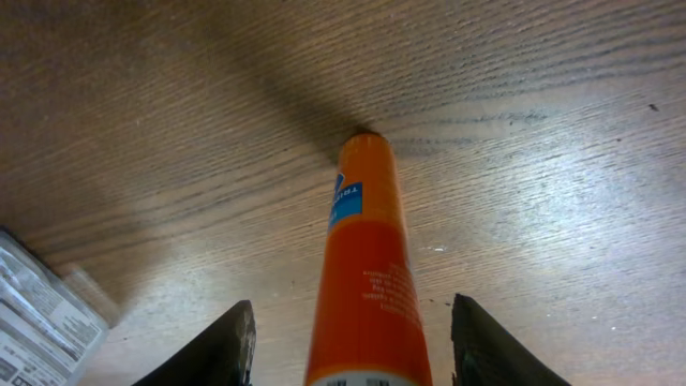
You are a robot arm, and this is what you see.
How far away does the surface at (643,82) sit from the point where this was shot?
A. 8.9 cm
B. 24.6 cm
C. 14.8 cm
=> C. 14.8 cm
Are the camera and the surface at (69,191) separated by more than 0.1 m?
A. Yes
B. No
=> A. Yes
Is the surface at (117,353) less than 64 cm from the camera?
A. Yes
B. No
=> A. Yes
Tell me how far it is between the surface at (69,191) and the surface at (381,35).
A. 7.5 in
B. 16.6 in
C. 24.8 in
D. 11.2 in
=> A. 7.5 in
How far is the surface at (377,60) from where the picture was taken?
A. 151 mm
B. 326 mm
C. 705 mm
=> A. 151 mm
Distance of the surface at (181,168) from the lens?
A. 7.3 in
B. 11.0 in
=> A. 7.3 in
